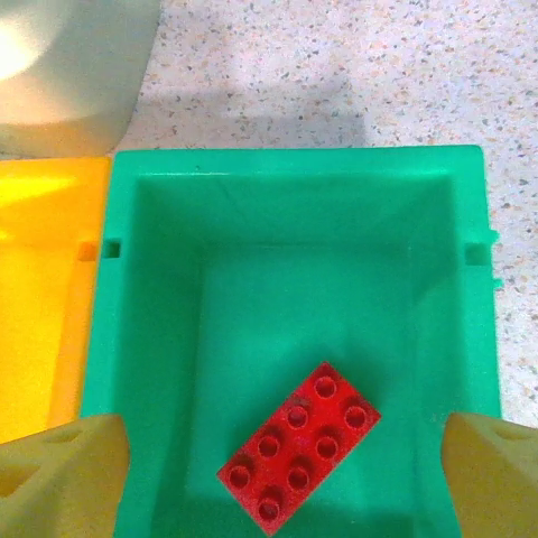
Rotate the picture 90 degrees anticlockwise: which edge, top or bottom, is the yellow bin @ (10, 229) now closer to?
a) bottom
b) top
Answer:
a) bottom
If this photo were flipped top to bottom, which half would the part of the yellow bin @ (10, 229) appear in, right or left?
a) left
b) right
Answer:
a) left
